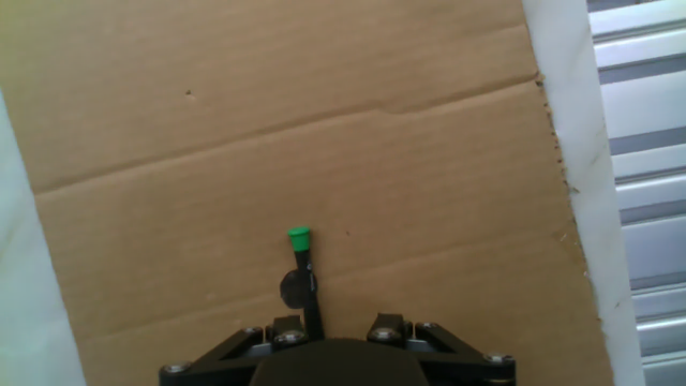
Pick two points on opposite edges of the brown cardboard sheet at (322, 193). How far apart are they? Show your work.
Physical size ~ 29.7 cm
Edges: (35, 193), (567, 193)
Size in pixels = 567 - 35 = 532 px
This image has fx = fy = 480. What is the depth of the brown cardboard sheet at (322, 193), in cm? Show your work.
Distance from the camera = focal length * physical size / size in pixels = 480 * 29.7 / 532 = 26.8 cm
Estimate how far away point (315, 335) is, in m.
0.268
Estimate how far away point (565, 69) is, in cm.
26.6
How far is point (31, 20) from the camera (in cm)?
27.0
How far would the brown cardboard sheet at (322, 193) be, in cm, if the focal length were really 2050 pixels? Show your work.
Distance from the camera = focal length * physical size / size in pixels = 2050 * 29.7 / 532 = 114.4 cm
